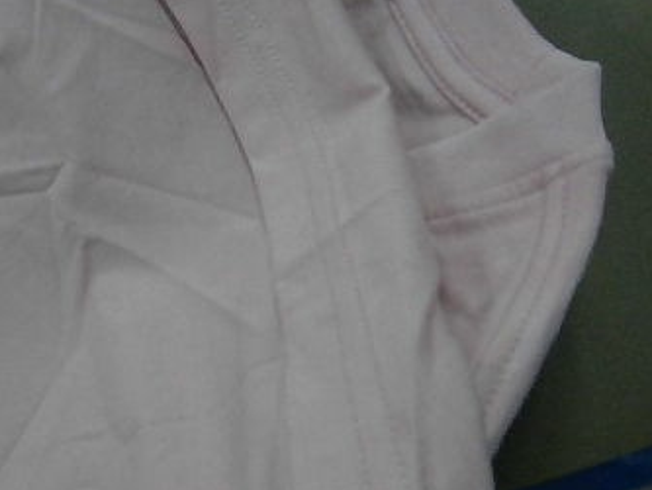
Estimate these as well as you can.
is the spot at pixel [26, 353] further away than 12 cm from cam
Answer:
yes
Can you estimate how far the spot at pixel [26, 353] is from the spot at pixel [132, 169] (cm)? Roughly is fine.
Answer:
6 cm
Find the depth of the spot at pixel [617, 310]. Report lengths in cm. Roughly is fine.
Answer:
25 cm
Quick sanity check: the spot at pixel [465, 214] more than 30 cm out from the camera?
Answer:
no
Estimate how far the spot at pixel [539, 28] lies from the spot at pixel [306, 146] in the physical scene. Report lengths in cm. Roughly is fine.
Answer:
7 cm
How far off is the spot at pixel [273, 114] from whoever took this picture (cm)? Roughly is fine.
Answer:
24 cm
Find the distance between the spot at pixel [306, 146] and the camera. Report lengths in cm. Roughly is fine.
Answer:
24 cm
